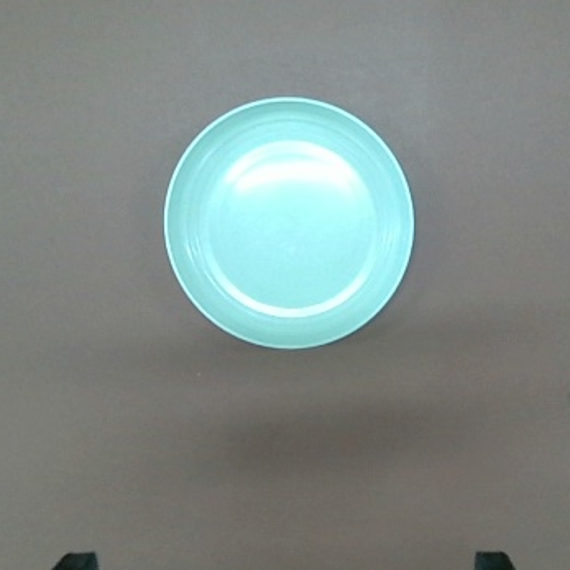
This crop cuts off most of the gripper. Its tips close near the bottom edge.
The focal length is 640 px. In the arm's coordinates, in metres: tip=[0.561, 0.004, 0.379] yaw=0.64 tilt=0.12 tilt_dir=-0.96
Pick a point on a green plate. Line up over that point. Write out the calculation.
Green plate: at (288, 219)
Where the gripper would land: (317, 305)
Error right in the image ~ -0.023 m
Error up in the image ~ 0.071 m
Image right, in the arm's axes = (cos(yaw), sin(yaw)) = (cos(0.64), sin(0.64)) = (0.802, 0.597)
Image up, in the arm's axes = (-sin(yaw), cos(yaw)) = (-0.597, 0.802)
Move = error right * image right + error up * image up = -0.023 * (0.802, 0.597) + 0.071 * (-0.597, 0.802) = (-0.061, 0.043) m
Goal = tip + move = (0.561, 0.004) + (-0.061, 0.043) = (0.500, 0.047) m
Length of the move = sqrt((-0.061)**2 + 0.043**2) = 0.075 m
Already lined up (within 0.02 m)? 0.075 >= 0.02, so no
